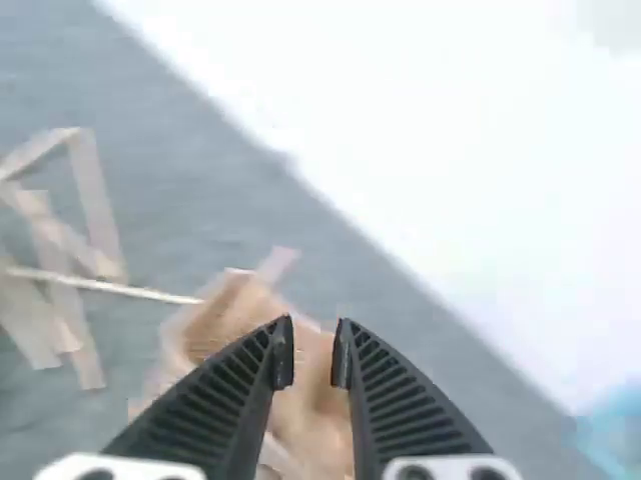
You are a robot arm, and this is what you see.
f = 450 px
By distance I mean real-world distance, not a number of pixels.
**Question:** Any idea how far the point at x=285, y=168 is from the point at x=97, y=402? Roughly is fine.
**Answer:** 0.35 m

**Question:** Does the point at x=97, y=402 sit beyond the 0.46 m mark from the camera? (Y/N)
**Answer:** N

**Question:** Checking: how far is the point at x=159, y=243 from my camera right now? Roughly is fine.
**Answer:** 0.44 m

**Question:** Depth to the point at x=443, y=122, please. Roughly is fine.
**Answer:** 0.50 m

